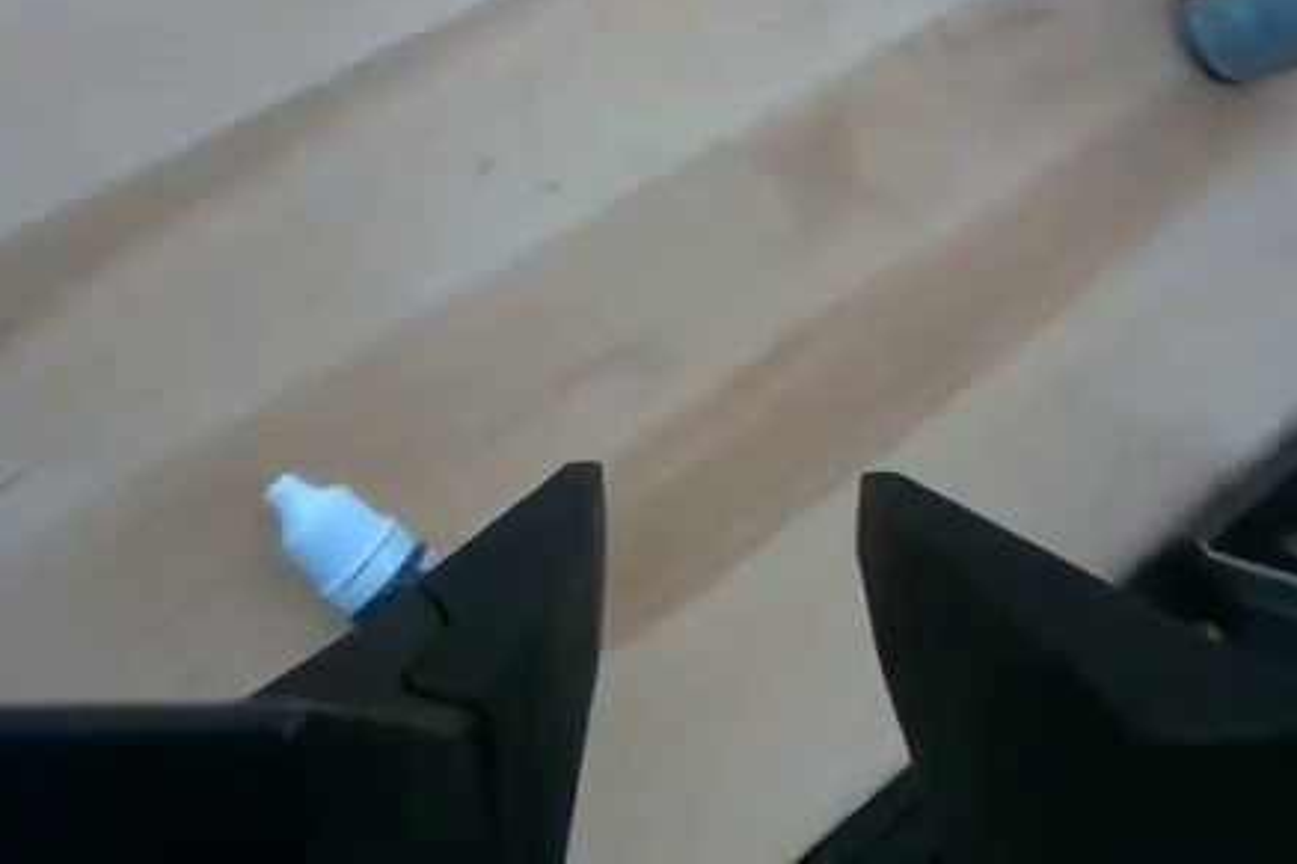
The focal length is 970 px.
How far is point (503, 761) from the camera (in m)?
0.063
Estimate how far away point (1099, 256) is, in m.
0.234
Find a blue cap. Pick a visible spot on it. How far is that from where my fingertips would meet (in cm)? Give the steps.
Where the fingertips would meet: pixel (736, 507), depth ≈ 11.0 cm
Blue cap: pixel (336, 535), depth ≈ 16.4 cm
Ahead = object depth - fingertip depth = 16.4 - 11.0 = 5.4 cm
Right of the fingertips ≈ -6.3 cm
Down from the fingertips ≈ 1.5 cm
Distance = sqrt(ahead^2 + right^2 + down^2) = sqrt(5.4^2 + (-6.3)^2 + 1.5^2) = 8.4 cm
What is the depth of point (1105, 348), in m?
0.234
